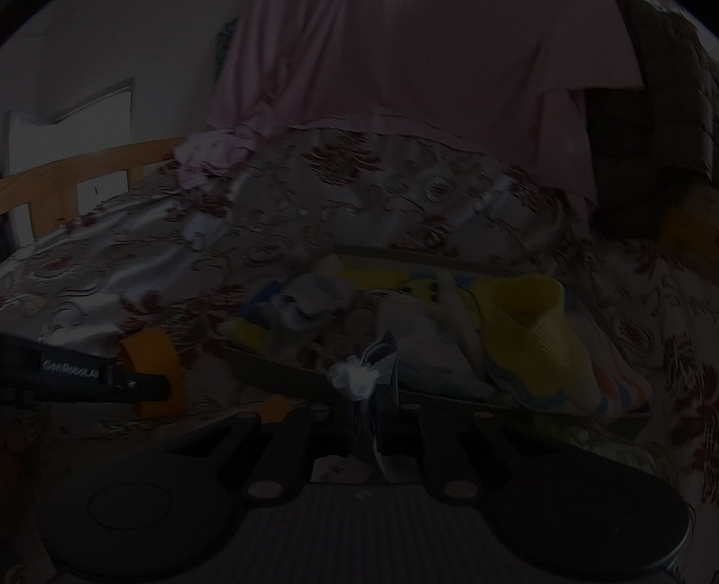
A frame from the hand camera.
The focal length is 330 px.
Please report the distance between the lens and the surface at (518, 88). 0.706 m
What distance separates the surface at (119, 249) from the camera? 0.319 m
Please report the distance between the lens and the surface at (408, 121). 0.649 m
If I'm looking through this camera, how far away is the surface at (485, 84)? 0.731 m
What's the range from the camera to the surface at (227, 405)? 0.239 m
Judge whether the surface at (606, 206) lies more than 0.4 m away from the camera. Yep
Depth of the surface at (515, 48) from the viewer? 0.659 m
